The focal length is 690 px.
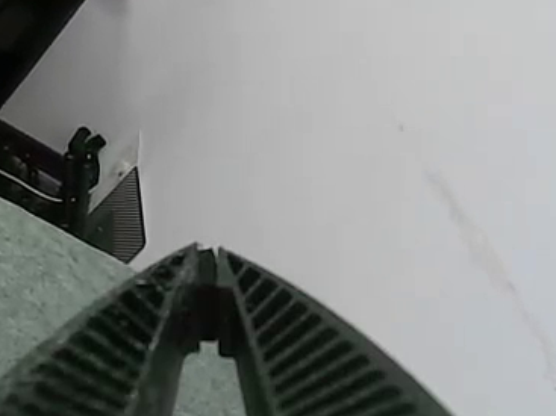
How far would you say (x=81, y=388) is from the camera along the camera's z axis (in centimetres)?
9.7

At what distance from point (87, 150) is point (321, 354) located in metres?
1.836

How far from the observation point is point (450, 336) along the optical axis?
0.758 meters

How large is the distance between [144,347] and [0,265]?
0.494 m

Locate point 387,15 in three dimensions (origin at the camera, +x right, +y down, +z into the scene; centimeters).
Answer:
(17.5, -30.7, 108.3)

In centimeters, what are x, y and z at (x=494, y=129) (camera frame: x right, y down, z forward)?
(25.6, -9.3, 81.6)

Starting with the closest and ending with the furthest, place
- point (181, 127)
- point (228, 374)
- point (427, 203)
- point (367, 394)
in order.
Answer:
point (367, 394) < point (228, 374) < point (427, 203) < point (181, 127)

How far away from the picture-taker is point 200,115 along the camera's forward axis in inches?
59.46

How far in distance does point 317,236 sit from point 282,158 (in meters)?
0.213

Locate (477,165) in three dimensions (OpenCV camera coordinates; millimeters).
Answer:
(235, -50, 815)

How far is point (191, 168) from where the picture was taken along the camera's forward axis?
145.0 centimetres

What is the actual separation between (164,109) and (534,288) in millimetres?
1189

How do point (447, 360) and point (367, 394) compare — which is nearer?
point (367, 394)

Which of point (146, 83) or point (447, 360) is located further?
point (146, 83)

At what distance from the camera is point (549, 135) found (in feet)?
2.463

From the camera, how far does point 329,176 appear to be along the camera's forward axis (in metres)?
1.046

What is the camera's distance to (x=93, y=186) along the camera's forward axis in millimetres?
1834

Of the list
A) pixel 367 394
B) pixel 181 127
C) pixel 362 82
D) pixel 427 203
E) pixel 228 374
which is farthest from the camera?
pixel 181 127

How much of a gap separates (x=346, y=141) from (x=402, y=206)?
7.51 inches

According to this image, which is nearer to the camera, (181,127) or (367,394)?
(367,394)

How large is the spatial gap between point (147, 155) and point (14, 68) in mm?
483

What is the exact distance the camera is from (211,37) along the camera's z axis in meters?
1.650

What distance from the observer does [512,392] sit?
678 mm
